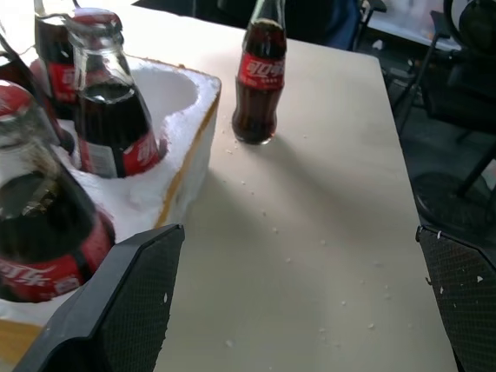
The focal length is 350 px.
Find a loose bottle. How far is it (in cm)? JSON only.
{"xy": [256, 83], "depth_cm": 36.8}
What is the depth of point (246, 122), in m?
0.40
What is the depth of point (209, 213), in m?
0.33
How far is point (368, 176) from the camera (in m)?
0.42
